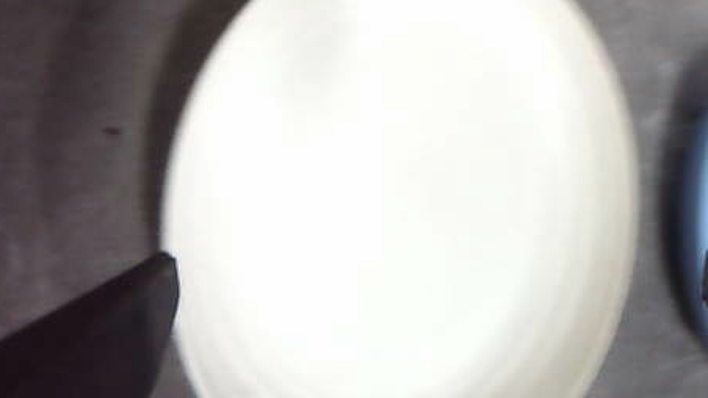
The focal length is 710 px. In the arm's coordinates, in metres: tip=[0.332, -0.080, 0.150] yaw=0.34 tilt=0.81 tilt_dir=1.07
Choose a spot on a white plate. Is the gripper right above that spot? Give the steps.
White plate: pixel (398, 198)
Going straight down, the gripper lands at: (211, 242)
Error right in the picture ≈ 0.073 m
Error up in the picture ≈ 0.014 m
Picture right, in the arm's axes = (cos(yaw), sin(yaw)) = (cos(0.34), sin(0.34)) = (0.943, 0.333)
Picture up, in the arm's axes = (-sin(yaw), cos(yaw)) = (-0.333, 0.943)
Move = error right × picture right + error up × picture up = 0.073 × (0.943, 0.333) + 0.014 × (-0.333, 0.943) = (0.064, 0.038) m
Target = tip + move = (0.332, -0.080) + (0.064, 0.038) = (0.396, -0.042) m
Distance to move = √(0.064² + 0.038²) = 0.074 m
Lined up (within 0.02 m)? 0.074 ≥ 0.02, so no
